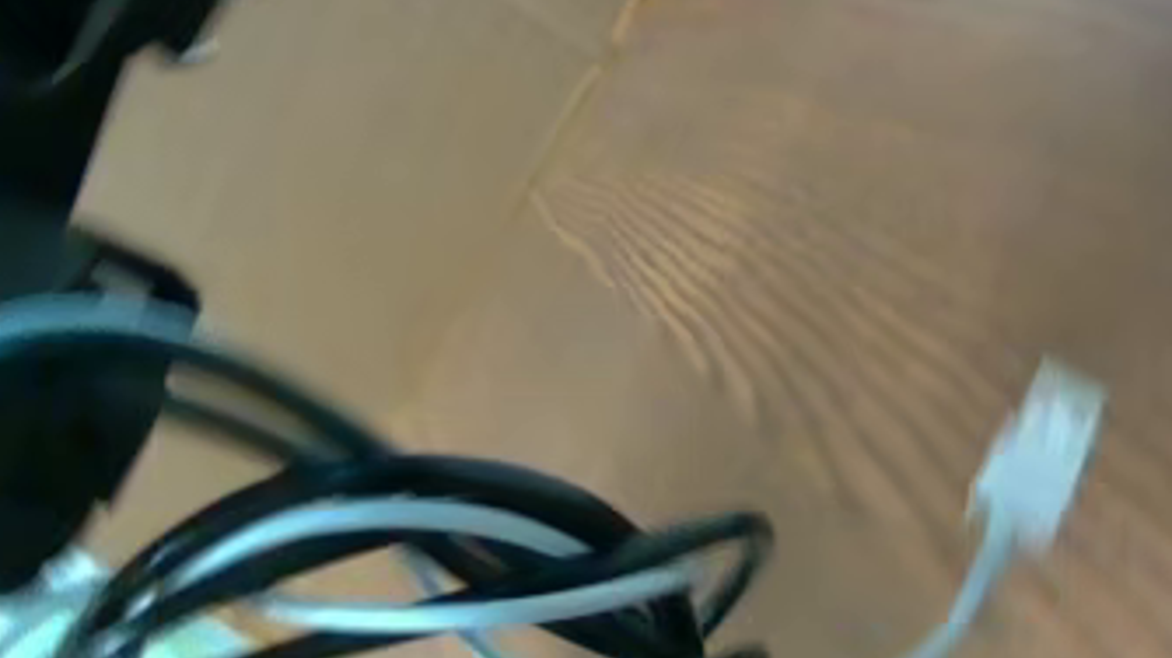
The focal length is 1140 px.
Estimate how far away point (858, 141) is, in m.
0.518
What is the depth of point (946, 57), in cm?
48.6
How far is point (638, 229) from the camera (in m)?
0.692
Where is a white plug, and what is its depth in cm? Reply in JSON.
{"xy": [1044, 446], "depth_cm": 34.5}
